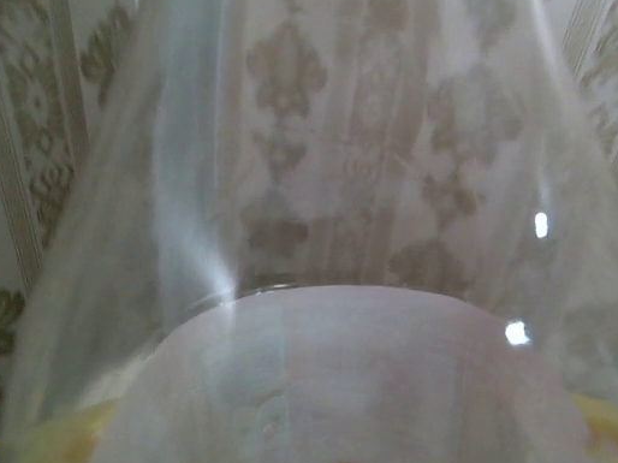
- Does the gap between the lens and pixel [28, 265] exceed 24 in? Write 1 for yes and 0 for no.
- 0
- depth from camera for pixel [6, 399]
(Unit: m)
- Around 0.321 m
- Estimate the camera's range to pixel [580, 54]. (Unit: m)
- Around 0.262 m
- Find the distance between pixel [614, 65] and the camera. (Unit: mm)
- Around 258 mm
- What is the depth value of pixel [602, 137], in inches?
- Around 10.9 in
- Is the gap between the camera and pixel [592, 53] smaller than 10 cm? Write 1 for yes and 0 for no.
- 0
